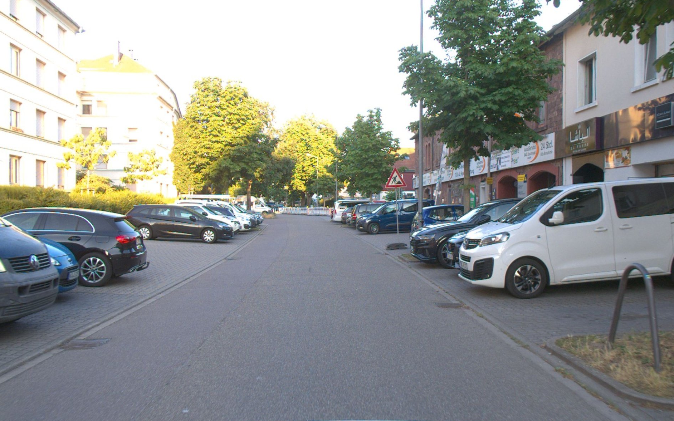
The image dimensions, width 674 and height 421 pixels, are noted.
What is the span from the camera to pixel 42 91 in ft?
121

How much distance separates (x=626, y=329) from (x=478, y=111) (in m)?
9.61

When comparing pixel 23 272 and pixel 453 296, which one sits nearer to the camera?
pixel 23 272

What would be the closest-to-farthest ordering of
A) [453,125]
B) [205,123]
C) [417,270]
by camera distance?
[417,270]
[453,125]
[205,123]

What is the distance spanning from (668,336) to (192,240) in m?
21.5

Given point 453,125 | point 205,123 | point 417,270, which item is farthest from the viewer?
point 205,123

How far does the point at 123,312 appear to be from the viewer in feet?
29.1

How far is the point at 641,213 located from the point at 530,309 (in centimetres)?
291

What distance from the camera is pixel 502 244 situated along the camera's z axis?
32.6 ft

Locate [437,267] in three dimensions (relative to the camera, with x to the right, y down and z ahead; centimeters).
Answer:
(262, 140, 1505)

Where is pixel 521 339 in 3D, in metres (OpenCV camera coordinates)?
(2.24, 1.49, 7.01)

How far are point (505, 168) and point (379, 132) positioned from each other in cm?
1473

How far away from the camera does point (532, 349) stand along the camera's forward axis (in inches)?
256

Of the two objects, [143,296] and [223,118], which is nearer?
[143,296]

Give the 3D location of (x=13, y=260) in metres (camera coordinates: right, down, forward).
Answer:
(-3.80, 0.55, 6.80)

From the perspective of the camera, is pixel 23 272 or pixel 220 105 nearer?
pixel 23 272

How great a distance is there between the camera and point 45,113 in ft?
123

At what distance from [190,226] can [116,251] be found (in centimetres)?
1328

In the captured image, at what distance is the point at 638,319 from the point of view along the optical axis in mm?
7687

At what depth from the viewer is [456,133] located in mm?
17056

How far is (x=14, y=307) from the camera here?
6.57 metres

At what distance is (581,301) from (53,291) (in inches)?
301

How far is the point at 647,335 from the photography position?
629 centimetres
